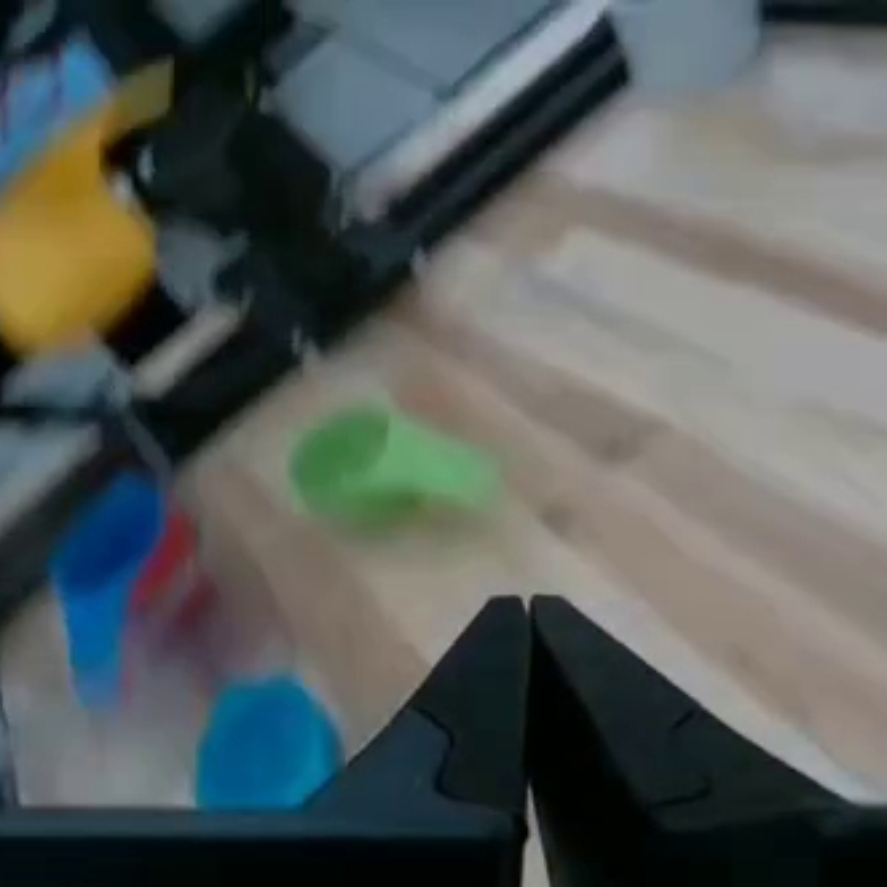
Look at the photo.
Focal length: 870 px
The correct sideways move for the gripper to line up with the green cup at (373, 467) is to the left.
the location of the green cup at (373, 467) relative to the medium blue cup at (274, 746), in camera left/right, up/down, forward/back: 4 centimetres right, 13 centimetres up and 5 centimetres forward
